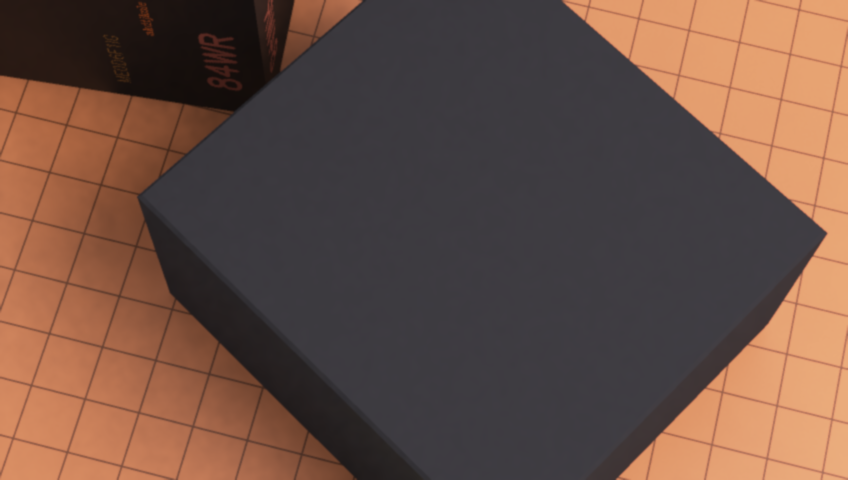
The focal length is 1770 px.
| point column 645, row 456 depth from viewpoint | 382 mm |
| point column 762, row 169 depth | 406 mm |
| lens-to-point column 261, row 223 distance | 337 mm |
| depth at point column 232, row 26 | 367 mm |
